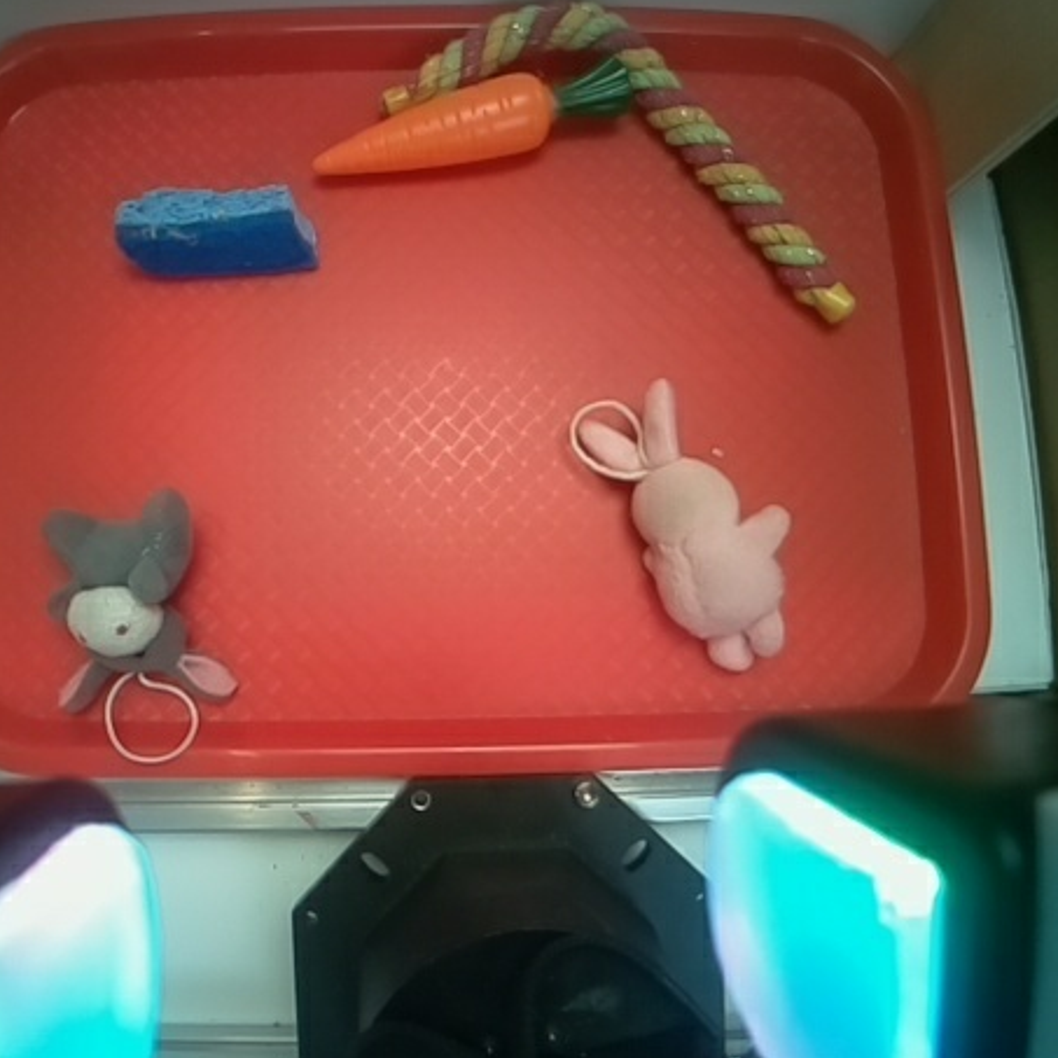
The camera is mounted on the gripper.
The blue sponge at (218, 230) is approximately 1.3 in in width.
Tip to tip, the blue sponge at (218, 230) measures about 2.9 in.
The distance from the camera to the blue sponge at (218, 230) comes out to 11.0 in.
